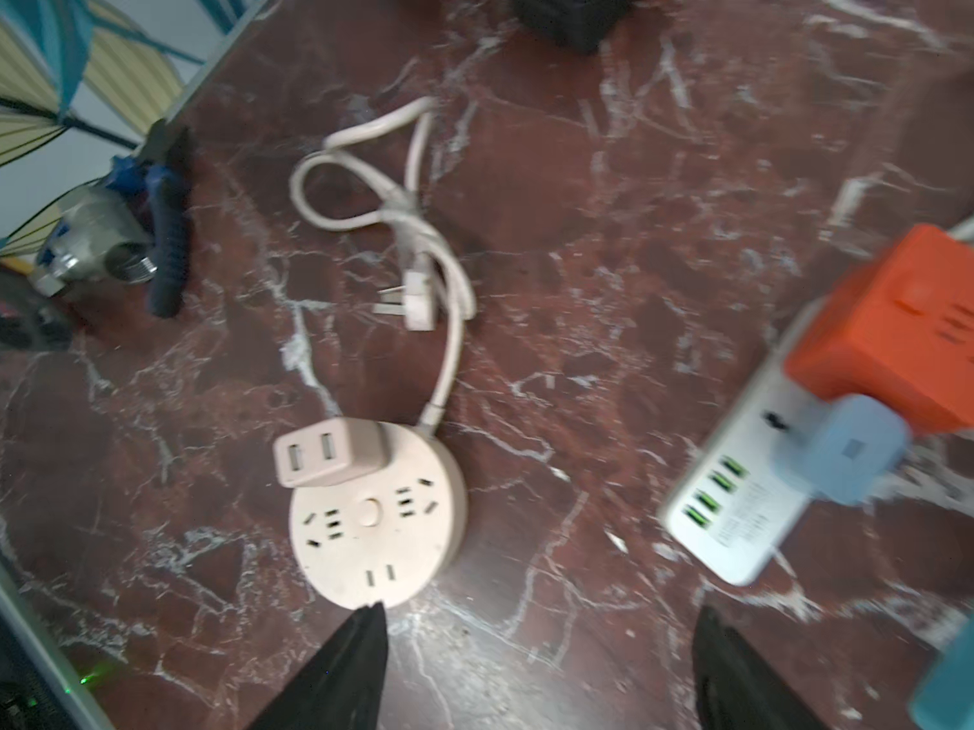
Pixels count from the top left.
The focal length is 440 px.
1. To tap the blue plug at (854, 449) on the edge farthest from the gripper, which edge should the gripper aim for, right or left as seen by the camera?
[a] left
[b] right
[b]
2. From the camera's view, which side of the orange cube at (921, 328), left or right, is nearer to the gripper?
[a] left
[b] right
[a]
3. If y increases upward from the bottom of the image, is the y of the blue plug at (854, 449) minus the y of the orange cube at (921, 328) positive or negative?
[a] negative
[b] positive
[a]
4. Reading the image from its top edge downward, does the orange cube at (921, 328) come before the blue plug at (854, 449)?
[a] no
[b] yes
[b]
